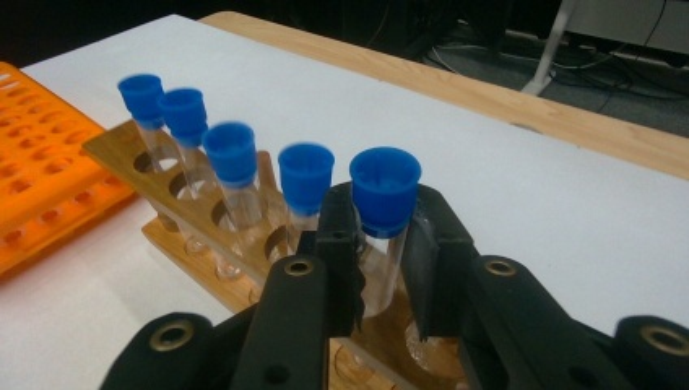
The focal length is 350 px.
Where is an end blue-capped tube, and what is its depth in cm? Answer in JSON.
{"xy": [228, 138], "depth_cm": 11.7}
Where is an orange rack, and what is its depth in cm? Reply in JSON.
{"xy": [60, 190], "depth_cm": 21.8}
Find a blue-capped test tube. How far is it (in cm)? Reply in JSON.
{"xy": [384, 166], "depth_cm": 7.4}
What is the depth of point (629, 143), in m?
0.327
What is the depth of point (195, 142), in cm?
14.0
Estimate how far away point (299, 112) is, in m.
0.350
